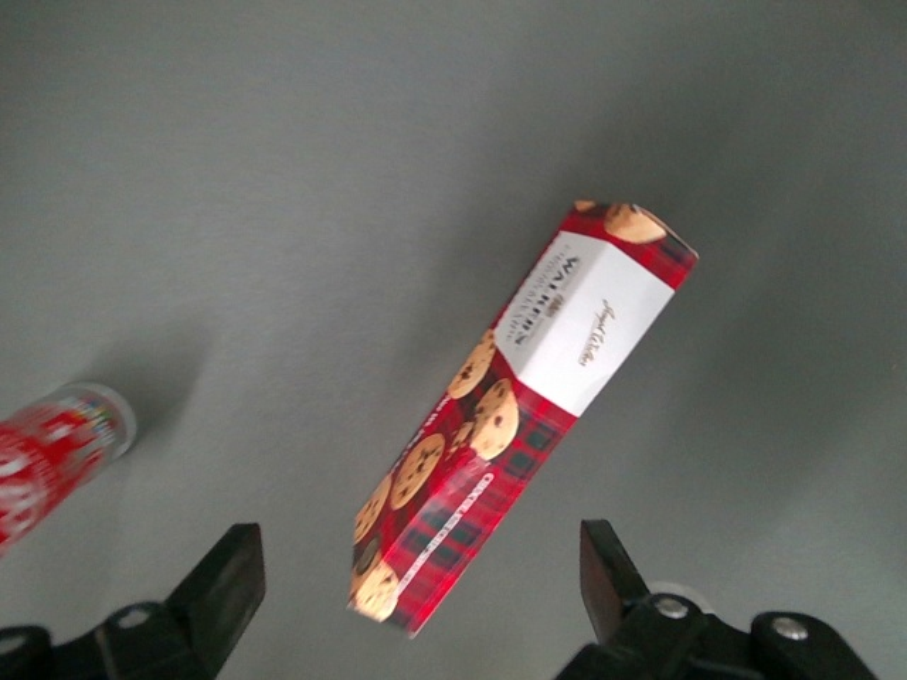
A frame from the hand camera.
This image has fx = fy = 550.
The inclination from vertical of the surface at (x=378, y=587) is 79 deg.
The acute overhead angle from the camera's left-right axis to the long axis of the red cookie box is 56 deg.
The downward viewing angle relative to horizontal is 76 deg.
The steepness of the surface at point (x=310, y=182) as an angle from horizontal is 0 deg.
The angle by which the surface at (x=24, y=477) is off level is 89 deg.
